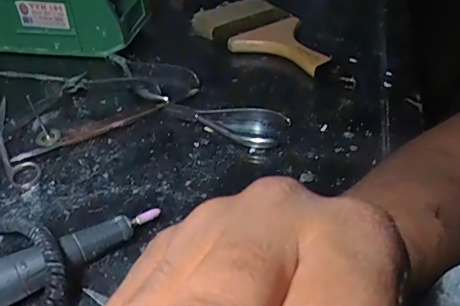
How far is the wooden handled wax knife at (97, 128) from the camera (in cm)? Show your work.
Opposite edges: (17, 154), (163, 107)
Physical size parallel to the image plane ≈ 13.4 cm
Size in the image = √((163 - 17)² + (154 - 107)²) = 153 px
Focal length ≈ 450 px
Depth = focal length · physical size / size in the image = 450 · 13.4 / 153 = 39.4 cm
